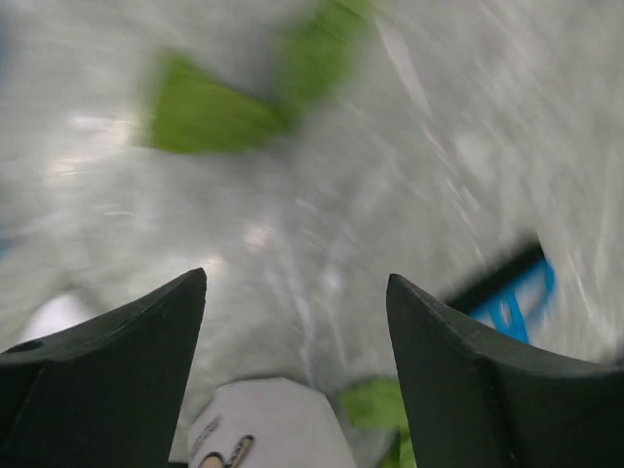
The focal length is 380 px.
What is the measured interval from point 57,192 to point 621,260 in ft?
1.519

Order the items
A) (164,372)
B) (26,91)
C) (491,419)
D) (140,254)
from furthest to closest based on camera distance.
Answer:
(140,254)
(26,91)
(164,372)
(491,419)

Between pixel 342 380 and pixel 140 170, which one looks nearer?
pixel 140 170

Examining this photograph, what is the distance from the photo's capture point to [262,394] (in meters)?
0.270

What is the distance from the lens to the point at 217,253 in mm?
252

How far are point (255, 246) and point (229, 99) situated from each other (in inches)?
3.81

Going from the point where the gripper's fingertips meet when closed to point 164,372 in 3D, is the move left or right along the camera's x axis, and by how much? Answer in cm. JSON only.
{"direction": "left", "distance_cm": 3.6}

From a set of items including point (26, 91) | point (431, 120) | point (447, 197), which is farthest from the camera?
point (447, 197)

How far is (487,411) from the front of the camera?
65 mm

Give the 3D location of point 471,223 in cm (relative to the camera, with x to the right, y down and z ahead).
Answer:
(12.6, -1.0, 29.7)

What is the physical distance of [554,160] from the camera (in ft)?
0.981

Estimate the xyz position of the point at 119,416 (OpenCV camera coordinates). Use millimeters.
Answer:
(-43, 40, 84)

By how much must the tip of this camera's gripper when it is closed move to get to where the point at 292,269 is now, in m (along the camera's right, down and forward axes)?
(-0.007, 0.006, 0.121)

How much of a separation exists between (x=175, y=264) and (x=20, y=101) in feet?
0.395

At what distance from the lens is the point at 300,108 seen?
23.5 cm

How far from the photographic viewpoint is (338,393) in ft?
1.039

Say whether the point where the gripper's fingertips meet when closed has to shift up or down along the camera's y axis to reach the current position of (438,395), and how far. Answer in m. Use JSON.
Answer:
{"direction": "down", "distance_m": 0.020}

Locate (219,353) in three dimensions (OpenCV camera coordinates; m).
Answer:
(-0.066, 0.085, 0.276)

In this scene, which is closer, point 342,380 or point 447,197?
point 447,197

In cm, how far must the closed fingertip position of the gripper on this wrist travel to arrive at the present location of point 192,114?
11.4

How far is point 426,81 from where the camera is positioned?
0.252m

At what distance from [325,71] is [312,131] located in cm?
3.6

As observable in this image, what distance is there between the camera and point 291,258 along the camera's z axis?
0.875 feet

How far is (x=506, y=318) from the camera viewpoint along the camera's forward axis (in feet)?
1.109

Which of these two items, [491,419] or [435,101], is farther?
[435,101]

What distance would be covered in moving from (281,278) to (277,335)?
4.7 cm

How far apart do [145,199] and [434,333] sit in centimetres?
19.4
